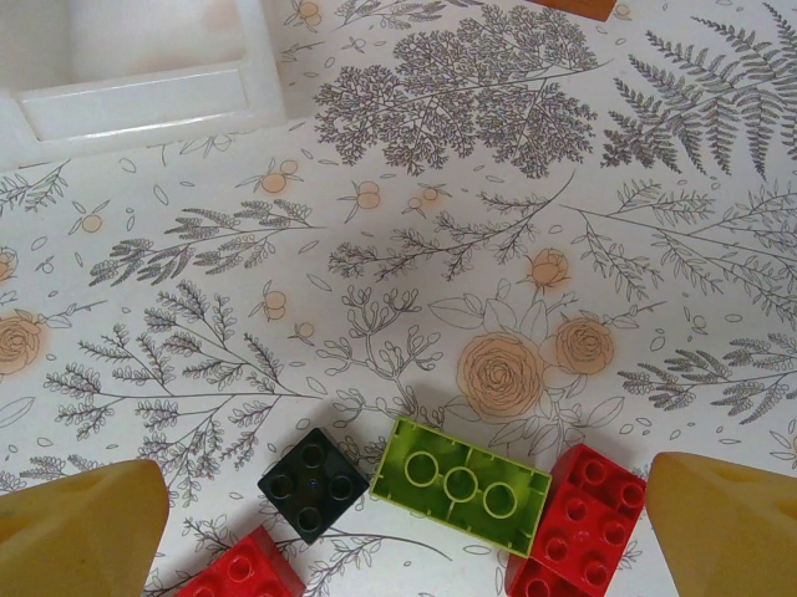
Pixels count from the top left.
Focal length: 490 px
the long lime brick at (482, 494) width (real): 3.1 cm.
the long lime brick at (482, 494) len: 6.3 cm.
